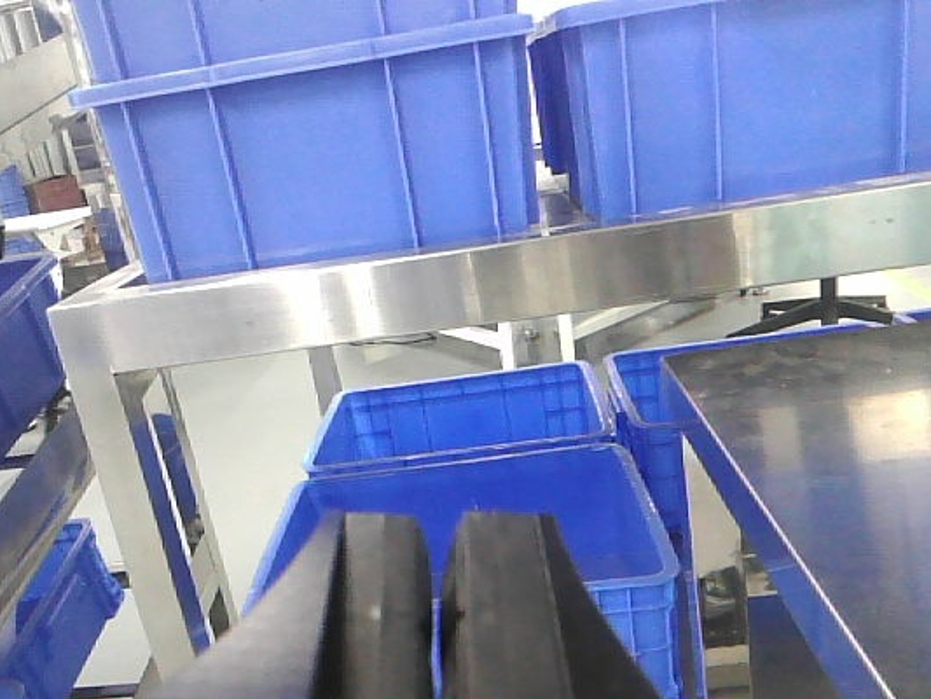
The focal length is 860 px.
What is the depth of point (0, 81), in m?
1.05
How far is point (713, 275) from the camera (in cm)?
62.2
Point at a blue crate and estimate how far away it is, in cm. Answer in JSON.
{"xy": [231, 187], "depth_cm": 66.2}
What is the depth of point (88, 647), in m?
1.30
